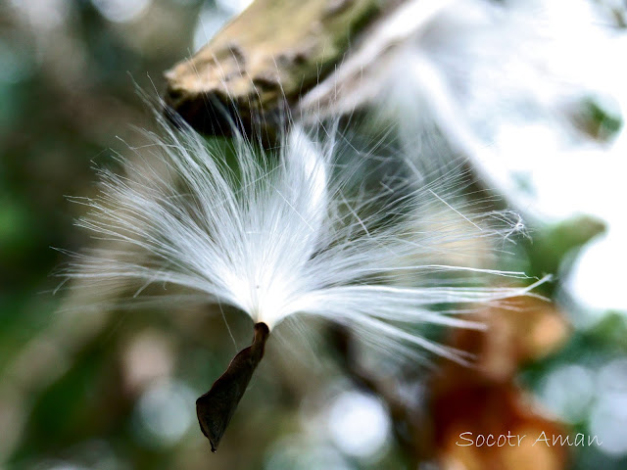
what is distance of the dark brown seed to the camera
110 mm
